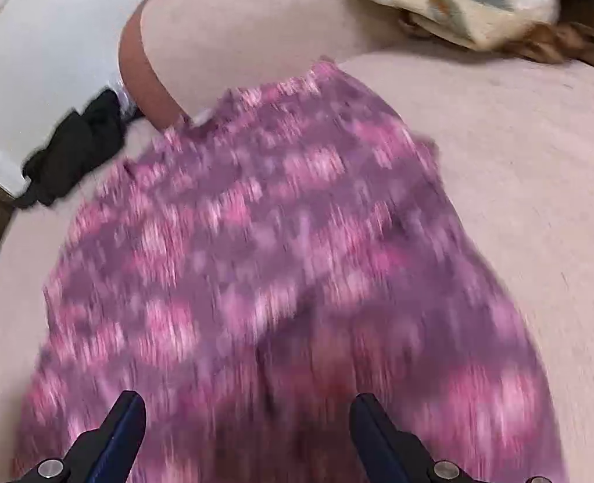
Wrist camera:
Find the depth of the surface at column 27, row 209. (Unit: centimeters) That's 68.7 cm.
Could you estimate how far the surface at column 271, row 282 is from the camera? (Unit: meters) Close to 0.244 m.
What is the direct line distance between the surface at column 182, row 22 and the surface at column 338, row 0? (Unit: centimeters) Roughly 23.8 cm.
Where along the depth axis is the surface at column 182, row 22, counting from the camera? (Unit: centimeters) About 46.6 cm from the camera.
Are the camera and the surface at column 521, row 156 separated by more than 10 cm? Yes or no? yes
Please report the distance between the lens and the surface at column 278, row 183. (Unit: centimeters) Around 30.9 cm.
